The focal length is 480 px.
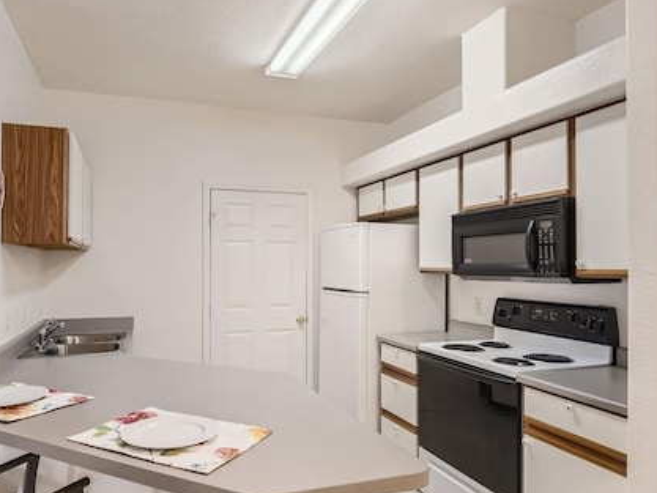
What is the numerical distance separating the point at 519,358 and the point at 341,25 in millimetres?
1941

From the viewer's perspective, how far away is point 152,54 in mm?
2909

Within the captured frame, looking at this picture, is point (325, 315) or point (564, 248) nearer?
point (564, 248)

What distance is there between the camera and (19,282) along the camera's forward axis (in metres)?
2.60

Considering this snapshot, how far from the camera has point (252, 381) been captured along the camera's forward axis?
1905mm

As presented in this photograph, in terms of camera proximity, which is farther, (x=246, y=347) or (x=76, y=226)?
(x=246, y=347)

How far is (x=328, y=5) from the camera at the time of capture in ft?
7.76

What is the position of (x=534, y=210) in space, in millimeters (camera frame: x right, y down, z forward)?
(990, -175, 2512)

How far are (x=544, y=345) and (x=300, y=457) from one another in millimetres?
2125

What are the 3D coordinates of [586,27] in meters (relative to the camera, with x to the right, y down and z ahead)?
(1.34, -1.15, 2.75)

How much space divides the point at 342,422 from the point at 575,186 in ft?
5.27

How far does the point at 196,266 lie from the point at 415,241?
5.66 feet

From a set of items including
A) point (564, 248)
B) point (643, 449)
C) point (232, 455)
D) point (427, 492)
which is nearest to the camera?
point (232, 455)

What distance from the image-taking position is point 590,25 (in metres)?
2.73

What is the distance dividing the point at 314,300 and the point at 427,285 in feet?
3.34

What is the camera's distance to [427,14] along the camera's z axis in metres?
2.59

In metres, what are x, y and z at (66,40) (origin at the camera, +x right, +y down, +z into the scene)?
(-1.52, -1.19, 2.66)

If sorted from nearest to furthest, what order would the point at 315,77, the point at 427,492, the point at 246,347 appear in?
the point at 427,492, the point at 315,77, the point at 246,347

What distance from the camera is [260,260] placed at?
4.07 m

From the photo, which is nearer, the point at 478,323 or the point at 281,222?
the point at 478,323

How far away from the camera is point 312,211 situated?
4248 mm

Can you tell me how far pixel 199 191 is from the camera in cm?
388

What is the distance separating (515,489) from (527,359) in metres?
0.62
